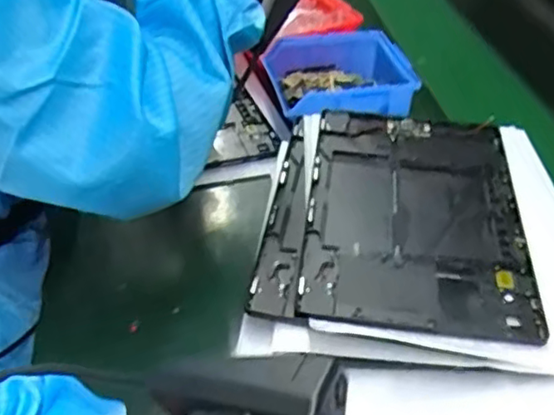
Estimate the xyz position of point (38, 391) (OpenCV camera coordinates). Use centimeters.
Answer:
(-10.5, 8.1, 27.5)

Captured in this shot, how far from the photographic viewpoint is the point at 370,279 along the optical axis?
43.3 cm

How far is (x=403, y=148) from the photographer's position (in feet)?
1.788

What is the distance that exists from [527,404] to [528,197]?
0.590ft

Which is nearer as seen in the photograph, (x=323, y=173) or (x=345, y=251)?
(x=345, y=251)

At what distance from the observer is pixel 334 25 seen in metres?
0.727

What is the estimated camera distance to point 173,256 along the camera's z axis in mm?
544

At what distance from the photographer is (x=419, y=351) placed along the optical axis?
0.388m

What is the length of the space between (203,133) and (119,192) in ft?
0.221

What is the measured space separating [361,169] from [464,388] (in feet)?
0.636

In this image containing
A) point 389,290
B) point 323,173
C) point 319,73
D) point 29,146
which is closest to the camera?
point 29,146

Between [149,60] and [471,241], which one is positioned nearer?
[149,60]

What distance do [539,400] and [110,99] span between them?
0.313m

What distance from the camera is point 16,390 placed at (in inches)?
10.68

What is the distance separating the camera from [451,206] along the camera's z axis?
49.1 centimetres

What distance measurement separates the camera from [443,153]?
21.30 inches

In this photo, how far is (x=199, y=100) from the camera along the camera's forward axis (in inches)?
15.94

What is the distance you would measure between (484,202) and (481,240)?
45 mm

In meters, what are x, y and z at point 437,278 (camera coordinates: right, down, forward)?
(0.108, 0.048, 0.433)

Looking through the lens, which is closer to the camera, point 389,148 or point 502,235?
point 502,235

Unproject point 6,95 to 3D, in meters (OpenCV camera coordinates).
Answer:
(-0.154, -0.064, 0.357)

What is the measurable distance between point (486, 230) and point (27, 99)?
1.066ft

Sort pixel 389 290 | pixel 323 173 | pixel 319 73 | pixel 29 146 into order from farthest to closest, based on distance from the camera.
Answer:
1. pixel 319 73
2. pixel 323 173
3. pixel 389 290
4. pixel 29 146
